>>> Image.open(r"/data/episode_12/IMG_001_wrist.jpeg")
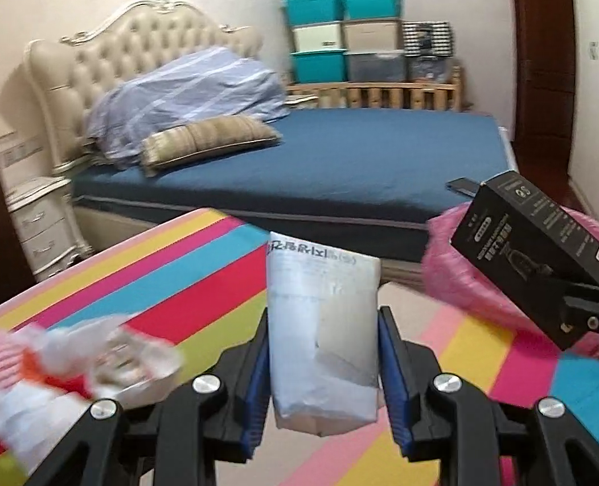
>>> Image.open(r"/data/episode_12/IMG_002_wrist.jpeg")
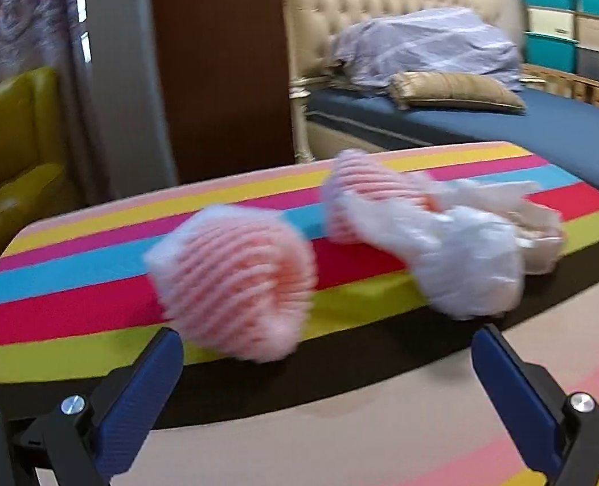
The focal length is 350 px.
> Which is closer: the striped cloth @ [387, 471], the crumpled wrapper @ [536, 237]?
the striped cloth
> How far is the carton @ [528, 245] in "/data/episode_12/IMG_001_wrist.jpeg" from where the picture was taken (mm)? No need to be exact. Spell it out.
one hundred thirty millimetres
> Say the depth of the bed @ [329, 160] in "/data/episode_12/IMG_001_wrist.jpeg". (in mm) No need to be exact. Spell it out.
one thousand one hundred fifty-three millimetres
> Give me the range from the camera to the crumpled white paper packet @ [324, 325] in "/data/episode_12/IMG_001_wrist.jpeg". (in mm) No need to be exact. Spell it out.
one hundred millimetres
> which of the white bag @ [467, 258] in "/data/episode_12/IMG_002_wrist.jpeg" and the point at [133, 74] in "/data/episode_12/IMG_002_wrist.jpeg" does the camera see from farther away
the point at [133, 74] in "/data/episode_12/IMG_002_wrist.jpeg"
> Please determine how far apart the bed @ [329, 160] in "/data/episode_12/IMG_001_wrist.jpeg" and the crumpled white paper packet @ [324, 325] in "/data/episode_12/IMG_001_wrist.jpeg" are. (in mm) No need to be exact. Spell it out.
one thousand one hundred millimetres
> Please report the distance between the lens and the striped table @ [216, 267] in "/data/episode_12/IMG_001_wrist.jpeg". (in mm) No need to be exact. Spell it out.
three hundred seventy-six millimetres
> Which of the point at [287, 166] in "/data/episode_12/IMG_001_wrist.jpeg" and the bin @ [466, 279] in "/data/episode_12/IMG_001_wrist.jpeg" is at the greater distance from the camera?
the point at [287, 166] in "/data/episode_12/IMG_001_wrist.jpeg"
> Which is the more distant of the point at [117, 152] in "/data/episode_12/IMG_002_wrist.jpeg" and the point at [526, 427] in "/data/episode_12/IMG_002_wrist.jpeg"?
the point at [117, 152] in "/data/episode_12/IMG_002_wrist.jpeg"
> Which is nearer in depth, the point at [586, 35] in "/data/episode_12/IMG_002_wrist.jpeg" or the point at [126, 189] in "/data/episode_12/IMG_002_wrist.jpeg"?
the point at [126, 189] in "/data/episode_12/IMG_002_wrist.jpeg"
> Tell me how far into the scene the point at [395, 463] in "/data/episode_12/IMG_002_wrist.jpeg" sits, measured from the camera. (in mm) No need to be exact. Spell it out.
one hundred thirty-nine millimetres
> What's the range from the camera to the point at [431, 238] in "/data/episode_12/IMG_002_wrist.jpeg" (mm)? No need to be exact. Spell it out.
two hundred one millimetres
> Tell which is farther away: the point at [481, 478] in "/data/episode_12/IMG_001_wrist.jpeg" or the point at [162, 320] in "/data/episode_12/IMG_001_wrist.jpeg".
the point at [162, 320] in "/data/episode_12/IMG_001_wrist.jpeg"
